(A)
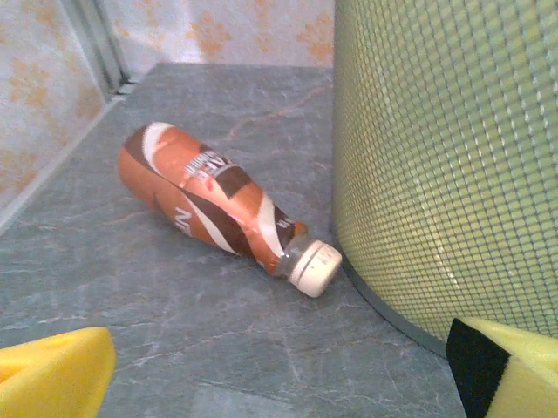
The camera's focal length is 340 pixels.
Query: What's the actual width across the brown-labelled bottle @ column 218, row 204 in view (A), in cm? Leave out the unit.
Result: 5
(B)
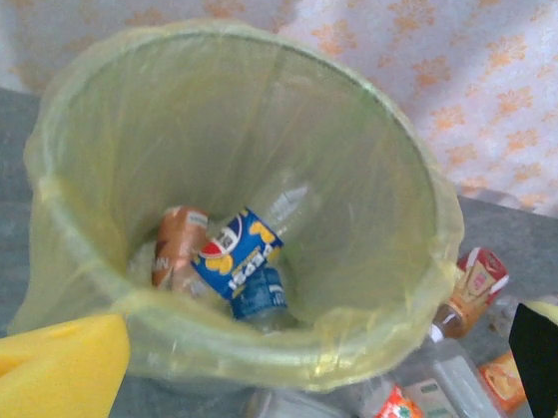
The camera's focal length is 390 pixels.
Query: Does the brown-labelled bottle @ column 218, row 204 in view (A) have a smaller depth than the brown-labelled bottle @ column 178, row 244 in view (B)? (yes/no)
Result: Yes.
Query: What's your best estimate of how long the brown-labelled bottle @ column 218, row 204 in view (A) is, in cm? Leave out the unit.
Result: 16
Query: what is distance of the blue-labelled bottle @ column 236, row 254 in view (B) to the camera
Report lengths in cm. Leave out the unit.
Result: 37
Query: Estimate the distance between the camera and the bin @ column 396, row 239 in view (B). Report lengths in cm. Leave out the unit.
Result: 32
